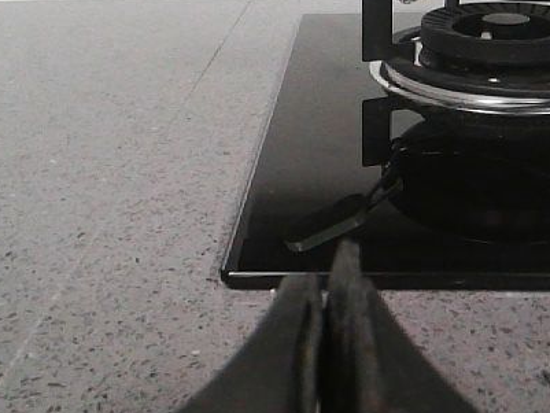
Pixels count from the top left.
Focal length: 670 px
What's the distance to the spot at 312,295 from the camera position?
11.2 centimetres.
please estimate depth for the spot at 147,209
31.3 centimetres.
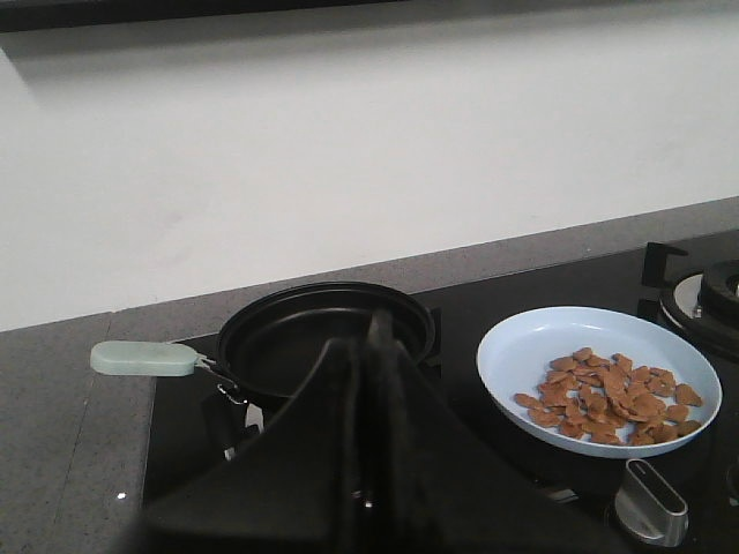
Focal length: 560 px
What's the distance to the spot at 601,171 from the camera position?
77.8 centimetres.
please estimate depth for the spot at 203,432
47.2 centimetres.
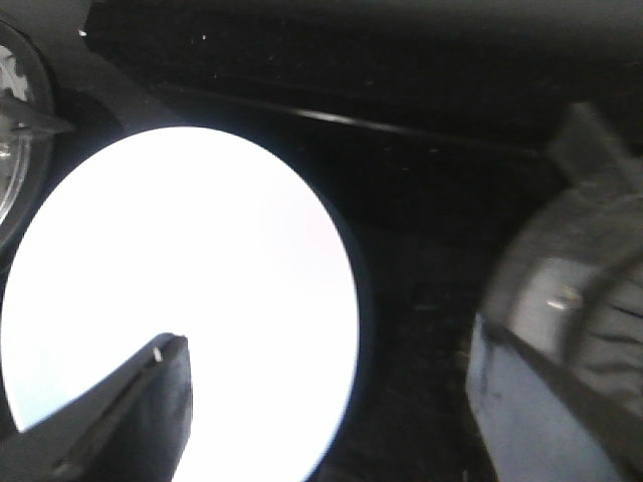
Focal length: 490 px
What's the distance to the spot at 463,444 from the camera position?
20.6 centimetres.
please estimate depth for the spot at 639,196
18.8 centimetres.
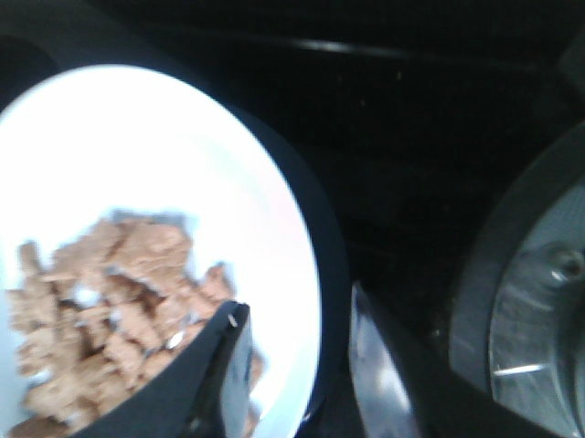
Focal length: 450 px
What's the distance to the spot at 332,276 from the camera position?
17.1 centimetres.
please estimate depth for the spot at 116,310
19.4 centimetres.
